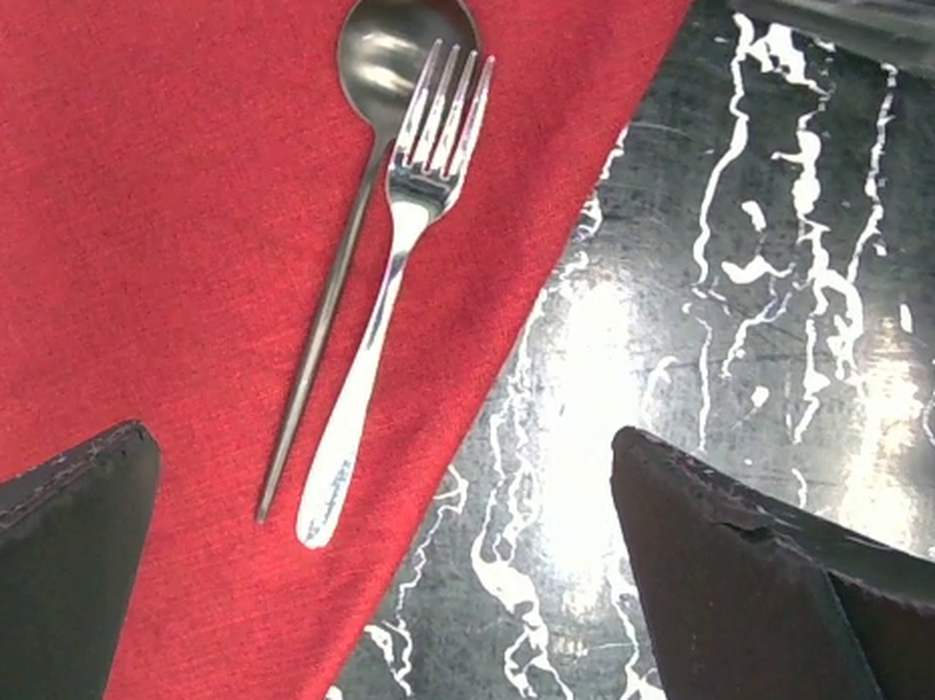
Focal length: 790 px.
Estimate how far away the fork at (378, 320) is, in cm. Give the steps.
Physical size ≈ 17.6 cm
Endpoints: (306, 546), (448, 104)
Size in pixels = sqrt((448 - 306)^2 + (546 - 104)^2) = 464 px
Distance = focal length * physical size / size in pixels = 790 * 17.6 / 464 = 30.0 cm
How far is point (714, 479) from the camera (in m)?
0.12
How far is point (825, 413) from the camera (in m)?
0.30
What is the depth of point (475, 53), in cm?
26.5
